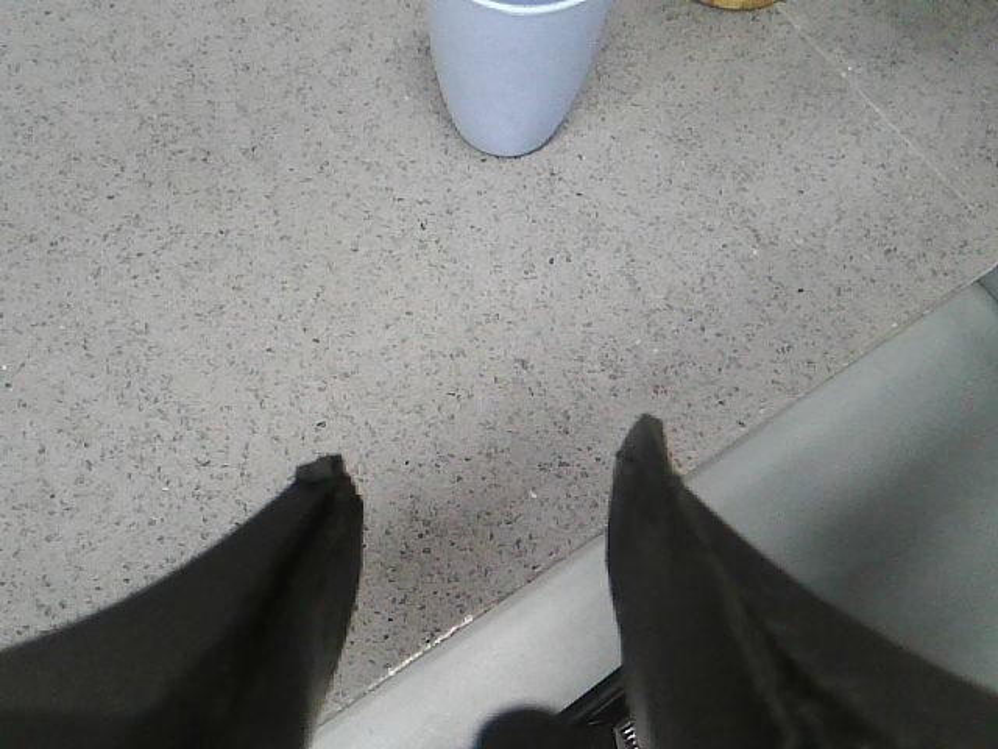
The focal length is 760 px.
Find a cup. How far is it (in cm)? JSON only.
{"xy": [515, 58], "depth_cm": 29.2}
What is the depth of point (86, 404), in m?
0.316
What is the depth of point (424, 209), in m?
0.360
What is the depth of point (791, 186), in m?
0.376
